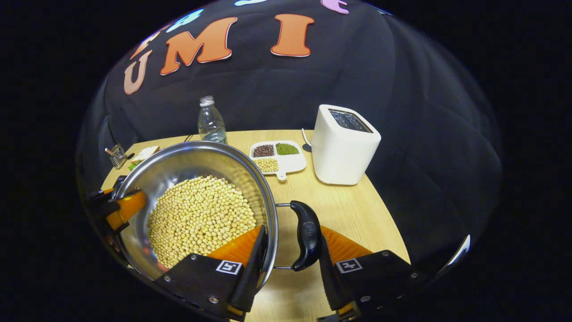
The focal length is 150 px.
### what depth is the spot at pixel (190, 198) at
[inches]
6.9

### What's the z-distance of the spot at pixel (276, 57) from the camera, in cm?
43.6

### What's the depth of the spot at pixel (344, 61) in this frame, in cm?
44.7

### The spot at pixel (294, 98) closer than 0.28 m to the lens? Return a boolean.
false

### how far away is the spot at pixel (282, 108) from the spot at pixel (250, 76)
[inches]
8.7

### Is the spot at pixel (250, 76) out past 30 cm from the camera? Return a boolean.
true

